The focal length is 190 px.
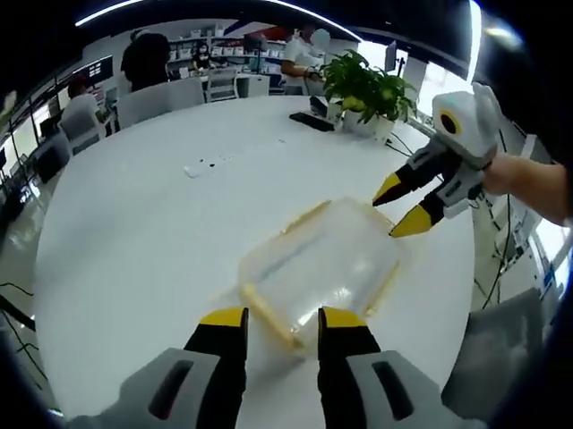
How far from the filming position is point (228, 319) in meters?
0.089

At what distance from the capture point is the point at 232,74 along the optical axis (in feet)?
7.350

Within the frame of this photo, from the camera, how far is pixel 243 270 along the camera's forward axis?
21.3 cm

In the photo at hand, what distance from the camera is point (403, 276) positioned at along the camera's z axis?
0.786 ft

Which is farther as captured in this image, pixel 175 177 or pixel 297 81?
pixel 297 81

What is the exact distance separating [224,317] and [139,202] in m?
0.297

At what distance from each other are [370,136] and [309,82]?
0.866 meters

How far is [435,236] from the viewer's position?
31.6 centimetres

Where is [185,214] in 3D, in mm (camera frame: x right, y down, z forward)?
(-151, -11, 263)

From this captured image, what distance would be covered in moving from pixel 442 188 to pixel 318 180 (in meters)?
0.250

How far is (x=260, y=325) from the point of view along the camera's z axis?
176 mm

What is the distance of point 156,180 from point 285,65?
4.697 feet

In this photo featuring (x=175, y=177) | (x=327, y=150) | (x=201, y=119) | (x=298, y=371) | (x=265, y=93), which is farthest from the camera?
(x=265, y=93)

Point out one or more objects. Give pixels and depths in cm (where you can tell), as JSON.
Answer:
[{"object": "container", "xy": [317, 268]}, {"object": "yellow latches", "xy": [269, 315]}, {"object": "white tabletop", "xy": [134, 233], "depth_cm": 22.1}]

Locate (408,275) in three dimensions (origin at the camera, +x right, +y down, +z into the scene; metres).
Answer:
(0.195, 0.086, 0.241)

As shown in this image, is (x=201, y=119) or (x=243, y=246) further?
(x=201, y=119)

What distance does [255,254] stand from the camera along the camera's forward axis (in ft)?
0.739

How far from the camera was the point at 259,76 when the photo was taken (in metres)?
2.518
